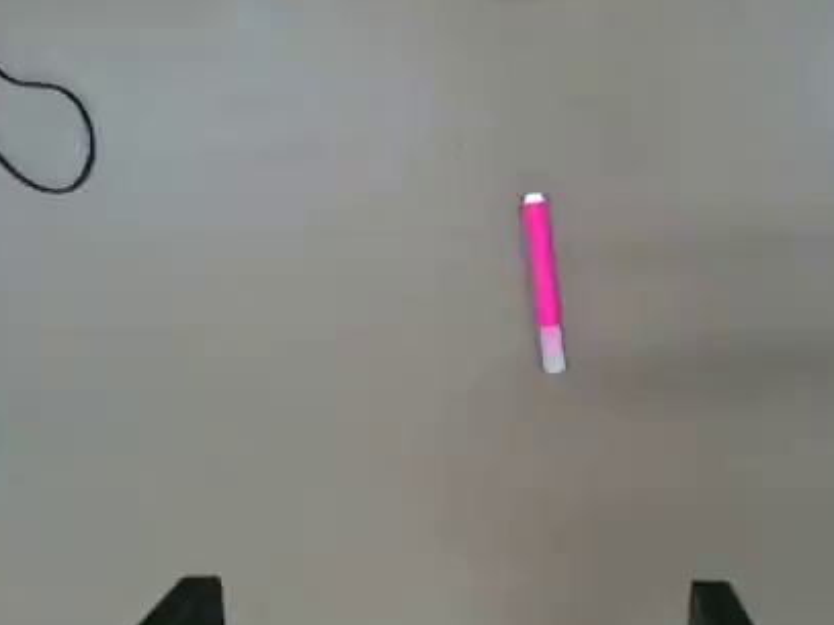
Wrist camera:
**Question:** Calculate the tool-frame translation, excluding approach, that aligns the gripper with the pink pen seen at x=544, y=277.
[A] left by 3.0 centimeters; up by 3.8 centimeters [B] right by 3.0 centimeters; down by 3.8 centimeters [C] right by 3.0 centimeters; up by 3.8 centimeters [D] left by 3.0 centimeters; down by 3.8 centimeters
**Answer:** [C] right by 3.0 centimeters; up by 3.8 centimeters

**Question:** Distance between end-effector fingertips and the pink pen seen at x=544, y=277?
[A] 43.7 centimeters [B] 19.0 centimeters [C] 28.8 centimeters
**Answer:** [A] 43.7 centimeters

